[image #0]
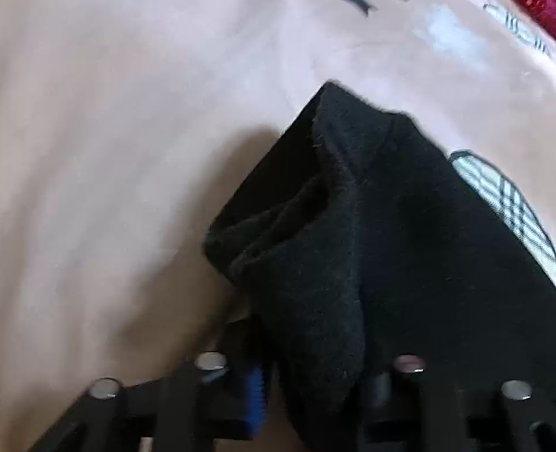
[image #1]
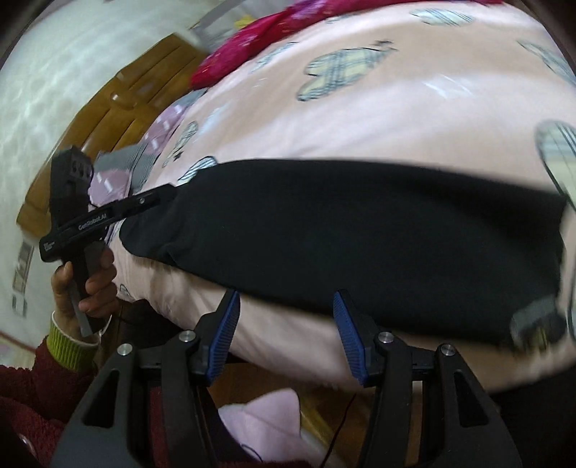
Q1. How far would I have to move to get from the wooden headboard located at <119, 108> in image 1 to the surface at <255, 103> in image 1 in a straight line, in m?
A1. 1.120

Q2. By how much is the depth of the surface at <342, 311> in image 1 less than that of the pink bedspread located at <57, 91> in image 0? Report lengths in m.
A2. 0.053

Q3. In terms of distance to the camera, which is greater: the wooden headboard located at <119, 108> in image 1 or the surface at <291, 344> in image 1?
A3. wooden headboard located at <119, 108> in image 1

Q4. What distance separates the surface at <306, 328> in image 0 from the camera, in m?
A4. 0.094

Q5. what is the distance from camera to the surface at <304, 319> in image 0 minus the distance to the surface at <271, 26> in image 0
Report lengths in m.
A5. -0.133

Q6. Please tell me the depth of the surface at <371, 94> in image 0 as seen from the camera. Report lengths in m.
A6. 0.234

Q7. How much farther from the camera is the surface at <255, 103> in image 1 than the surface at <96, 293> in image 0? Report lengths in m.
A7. 0.274

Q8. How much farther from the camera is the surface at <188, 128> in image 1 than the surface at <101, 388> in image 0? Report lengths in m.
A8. 0.607

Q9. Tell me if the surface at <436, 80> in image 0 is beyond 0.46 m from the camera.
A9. no

